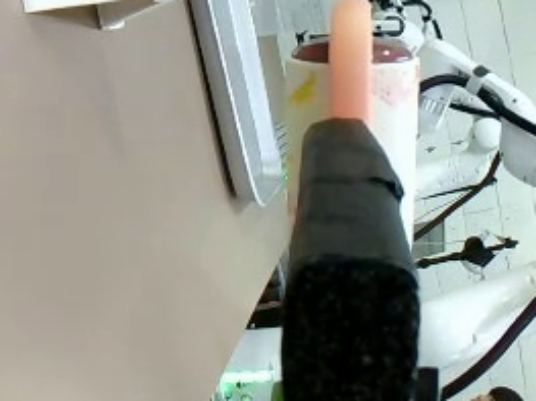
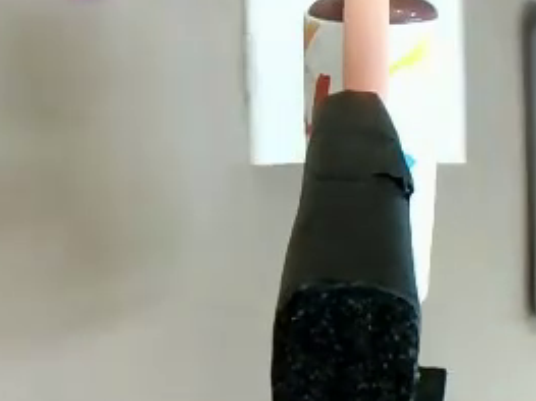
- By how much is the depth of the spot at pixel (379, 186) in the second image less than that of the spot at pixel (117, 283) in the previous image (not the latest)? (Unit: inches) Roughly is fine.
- 15 inches
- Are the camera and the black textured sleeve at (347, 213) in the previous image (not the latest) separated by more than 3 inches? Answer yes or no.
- yes
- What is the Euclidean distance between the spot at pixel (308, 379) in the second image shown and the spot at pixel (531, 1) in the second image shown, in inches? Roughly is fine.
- 29 inches
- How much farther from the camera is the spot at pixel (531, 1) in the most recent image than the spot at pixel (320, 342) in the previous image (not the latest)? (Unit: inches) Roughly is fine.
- 25 inches
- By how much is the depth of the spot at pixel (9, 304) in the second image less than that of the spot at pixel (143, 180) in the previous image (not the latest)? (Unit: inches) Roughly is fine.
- 12 inches
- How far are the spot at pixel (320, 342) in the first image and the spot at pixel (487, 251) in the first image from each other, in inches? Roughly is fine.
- 111 inches
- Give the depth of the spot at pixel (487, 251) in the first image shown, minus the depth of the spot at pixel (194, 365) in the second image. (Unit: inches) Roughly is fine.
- 95 inches
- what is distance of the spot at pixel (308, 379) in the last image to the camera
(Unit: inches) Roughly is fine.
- 4 inches
